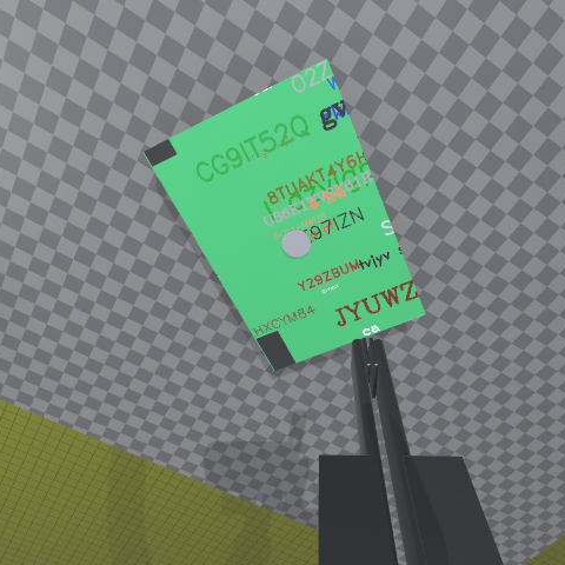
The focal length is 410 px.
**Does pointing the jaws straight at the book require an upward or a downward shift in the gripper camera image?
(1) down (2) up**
(2) up

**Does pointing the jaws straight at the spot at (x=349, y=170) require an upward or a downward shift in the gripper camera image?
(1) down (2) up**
(2) up

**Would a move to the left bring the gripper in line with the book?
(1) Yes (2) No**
(1) Yes

